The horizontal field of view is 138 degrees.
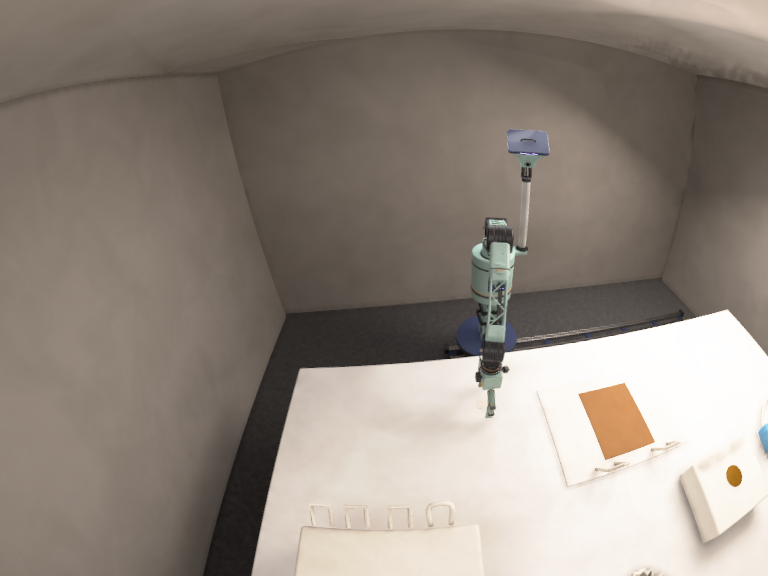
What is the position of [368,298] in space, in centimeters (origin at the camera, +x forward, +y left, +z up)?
(330.3, 16.1, -10.9)

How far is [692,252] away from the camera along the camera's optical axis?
7.783 feet

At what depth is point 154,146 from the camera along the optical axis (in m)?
1.421

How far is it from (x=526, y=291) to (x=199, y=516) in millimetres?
3530

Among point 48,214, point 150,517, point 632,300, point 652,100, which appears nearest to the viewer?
point 48,214

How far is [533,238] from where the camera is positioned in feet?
9.370

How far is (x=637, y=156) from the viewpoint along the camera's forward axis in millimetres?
2270

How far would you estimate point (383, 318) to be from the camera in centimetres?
317.9

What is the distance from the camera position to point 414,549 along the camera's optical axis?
0.696 meters

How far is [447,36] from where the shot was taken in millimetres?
1895

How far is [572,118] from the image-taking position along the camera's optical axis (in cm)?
217.4

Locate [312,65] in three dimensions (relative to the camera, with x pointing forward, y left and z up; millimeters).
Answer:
(2051, 564, 1755)

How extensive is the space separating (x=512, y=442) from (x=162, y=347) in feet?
6.091

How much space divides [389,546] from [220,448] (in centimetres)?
166.4

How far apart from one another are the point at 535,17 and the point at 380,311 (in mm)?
2917

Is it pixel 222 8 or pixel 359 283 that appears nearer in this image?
pixel 222 8

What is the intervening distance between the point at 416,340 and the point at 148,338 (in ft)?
7.091

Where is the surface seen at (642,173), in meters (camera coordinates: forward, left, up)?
(2.357, -2.638, 1.169)

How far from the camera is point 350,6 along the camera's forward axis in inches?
45.11

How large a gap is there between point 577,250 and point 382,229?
2042 millimetres

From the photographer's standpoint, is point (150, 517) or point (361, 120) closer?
point (150, 517)

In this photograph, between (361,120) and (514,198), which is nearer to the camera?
(361,120)

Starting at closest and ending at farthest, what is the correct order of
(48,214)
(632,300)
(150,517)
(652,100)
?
(48,214), (150,517), (652,100), (632,300)
